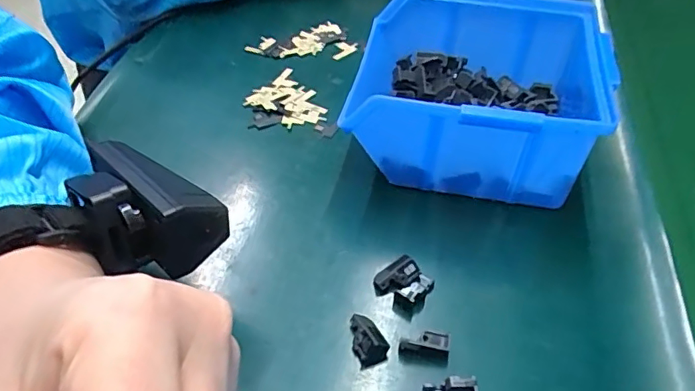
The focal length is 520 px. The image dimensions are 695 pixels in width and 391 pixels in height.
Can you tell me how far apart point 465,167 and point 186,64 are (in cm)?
23.8

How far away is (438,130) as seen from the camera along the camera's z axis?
261mm

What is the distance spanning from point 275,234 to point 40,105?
0.428ft

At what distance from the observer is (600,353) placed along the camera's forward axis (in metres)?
0.23

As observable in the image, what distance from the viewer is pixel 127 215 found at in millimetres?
194

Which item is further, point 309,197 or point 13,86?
point 309,197

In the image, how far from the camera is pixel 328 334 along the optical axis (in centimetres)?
23.6

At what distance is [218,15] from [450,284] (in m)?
0.31

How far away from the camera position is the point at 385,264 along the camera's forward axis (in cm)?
26.2

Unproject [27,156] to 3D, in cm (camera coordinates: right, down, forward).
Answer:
(-13.4, -1.6, 21.5)

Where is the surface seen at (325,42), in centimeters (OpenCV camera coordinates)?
(-1.7, -11.8, 41.0)

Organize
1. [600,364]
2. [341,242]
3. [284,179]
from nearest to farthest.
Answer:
[600,364]
[341,242]
[284,179]

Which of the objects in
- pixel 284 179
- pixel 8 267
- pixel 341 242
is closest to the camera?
pixel 8 267

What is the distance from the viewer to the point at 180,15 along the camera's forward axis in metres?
0.44

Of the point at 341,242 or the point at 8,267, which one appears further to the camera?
the point at 341,242

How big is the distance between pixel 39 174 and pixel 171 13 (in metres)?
0.26

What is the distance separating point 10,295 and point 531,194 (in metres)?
0.24

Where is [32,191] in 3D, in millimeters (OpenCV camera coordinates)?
(-131, -1, 213)

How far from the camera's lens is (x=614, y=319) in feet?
0.79

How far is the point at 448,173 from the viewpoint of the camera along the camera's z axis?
285 millimetres

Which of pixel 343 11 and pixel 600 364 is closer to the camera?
pixel 600 364

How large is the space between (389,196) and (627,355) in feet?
0.46

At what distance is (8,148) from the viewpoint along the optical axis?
0.697ft
